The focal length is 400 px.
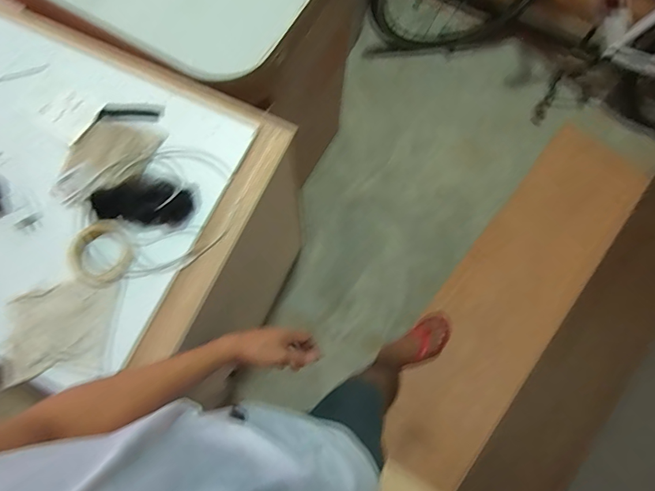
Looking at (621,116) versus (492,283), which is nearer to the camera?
(492,283)

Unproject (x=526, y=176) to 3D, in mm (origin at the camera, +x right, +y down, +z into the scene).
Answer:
(802, -278, 1605)

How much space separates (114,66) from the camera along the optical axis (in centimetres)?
72.0

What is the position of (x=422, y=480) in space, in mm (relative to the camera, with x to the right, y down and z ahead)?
(307, 761, 1285)

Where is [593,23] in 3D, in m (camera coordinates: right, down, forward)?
(1.054, -0.882, 1.578)

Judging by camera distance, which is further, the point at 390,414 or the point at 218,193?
the point at 390,414

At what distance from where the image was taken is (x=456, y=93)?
1738mm

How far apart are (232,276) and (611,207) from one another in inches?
58.20

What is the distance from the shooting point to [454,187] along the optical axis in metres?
1.65

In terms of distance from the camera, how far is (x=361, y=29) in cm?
181.9

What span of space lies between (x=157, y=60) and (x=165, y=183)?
0.23 m

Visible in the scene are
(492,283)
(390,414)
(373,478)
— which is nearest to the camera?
(373,478)

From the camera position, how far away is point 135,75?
722mm

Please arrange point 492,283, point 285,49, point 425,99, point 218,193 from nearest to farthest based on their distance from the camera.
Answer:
point 218,193, point 285,49, point 492,283, point 425,99

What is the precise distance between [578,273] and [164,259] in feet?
4.83

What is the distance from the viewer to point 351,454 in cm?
62.0

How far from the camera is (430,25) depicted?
169.9cm

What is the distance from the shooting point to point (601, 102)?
5.786 feet

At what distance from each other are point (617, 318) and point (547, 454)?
1.730 ft

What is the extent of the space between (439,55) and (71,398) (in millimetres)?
1932

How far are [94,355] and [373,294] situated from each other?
101.3cm

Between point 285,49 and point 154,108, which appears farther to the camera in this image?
point 285,49

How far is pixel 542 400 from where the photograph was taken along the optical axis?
1.44m
